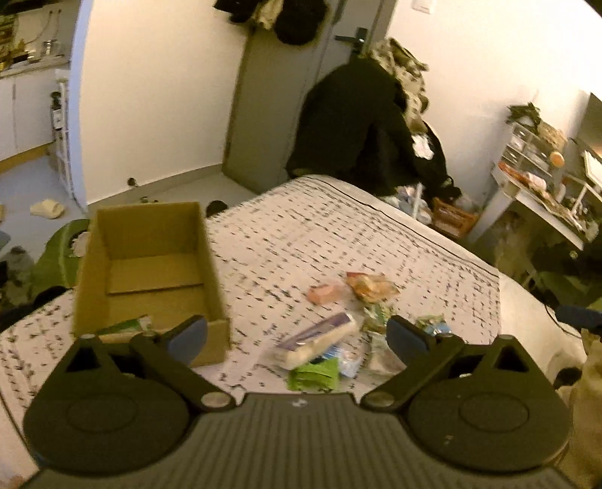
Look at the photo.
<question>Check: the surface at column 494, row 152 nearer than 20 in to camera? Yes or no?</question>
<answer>no</answer>
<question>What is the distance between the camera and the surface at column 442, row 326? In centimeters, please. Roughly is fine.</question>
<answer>38 cm</answer>
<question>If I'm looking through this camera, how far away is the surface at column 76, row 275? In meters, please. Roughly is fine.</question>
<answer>0.81 m</answer>
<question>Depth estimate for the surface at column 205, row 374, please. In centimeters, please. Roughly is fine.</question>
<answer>29 cm</answer>
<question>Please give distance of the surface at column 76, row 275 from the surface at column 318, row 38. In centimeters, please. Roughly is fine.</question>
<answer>149 cm</answer>
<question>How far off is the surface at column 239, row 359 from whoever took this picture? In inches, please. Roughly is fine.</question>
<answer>12 in</answer>
